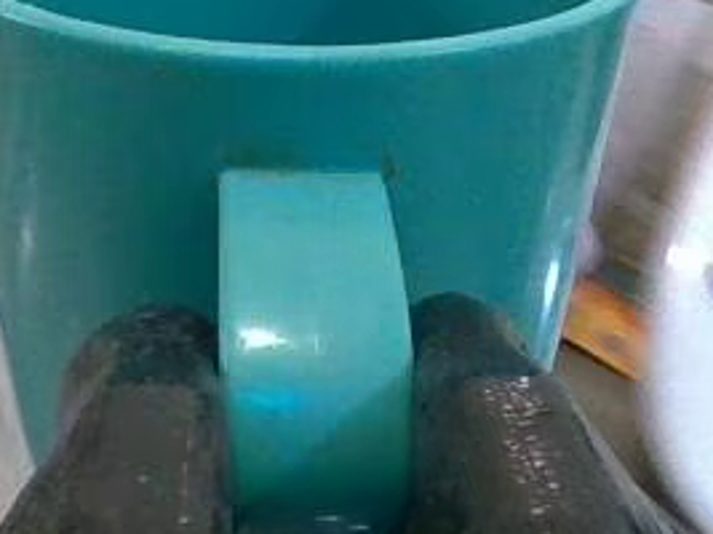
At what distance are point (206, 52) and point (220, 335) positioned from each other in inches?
0.99

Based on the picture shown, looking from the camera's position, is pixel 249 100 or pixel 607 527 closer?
pixel 607 527

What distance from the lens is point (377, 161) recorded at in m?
0.095

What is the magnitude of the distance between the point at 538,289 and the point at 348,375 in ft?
0.150

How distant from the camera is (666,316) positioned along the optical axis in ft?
1.254

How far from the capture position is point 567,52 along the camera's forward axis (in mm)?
103

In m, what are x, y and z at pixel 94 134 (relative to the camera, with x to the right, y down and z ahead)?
(-0.023, -0.012, 0.096)

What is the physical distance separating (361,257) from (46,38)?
0.114ft

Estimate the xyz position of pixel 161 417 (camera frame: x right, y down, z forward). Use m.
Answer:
(-0.013, 0.010, 0.070)

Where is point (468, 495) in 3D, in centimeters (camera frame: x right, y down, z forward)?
(0.7, 1.4, 6.7)

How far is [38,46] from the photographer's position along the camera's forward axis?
95 mm

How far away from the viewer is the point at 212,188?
0.095 m

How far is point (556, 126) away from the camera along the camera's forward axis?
106mm

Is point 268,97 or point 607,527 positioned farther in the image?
point 268,97

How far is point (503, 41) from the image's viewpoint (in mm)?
96

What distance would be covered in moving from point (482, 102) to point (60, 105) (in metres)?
0.037

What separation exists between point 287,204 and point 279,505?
0.082 feet

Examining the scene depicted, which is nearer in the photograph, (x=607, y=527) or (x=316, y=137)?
(x=607, y=527)

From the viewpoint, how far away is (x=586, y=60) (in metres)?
0.106

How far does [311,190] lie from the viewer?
0.091 meters

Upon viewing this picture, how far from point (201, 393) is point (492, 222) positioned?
0.135 ft
